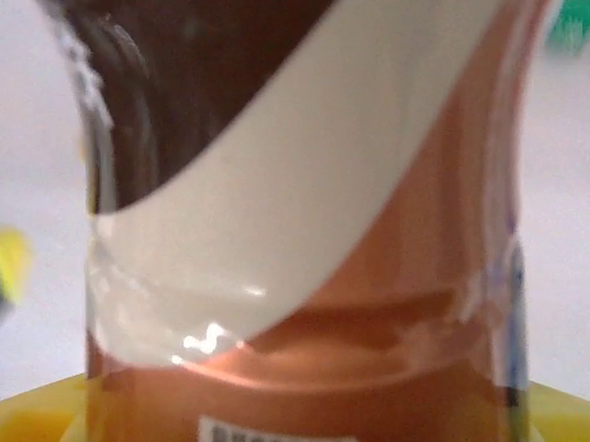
1. Which is closer to where the photo was taken from, the spot at (19,103) or the spot at (566,122)?
Should be the spot at (566,122).
2. Between the spot at (40,322) and the spot at (523,238), what's closest to the camera?
The nearer one is the spot at (523,238).
3. Let me know whether the spot at (60,196) is farther from the camera than 0.2 metres.
Yep.
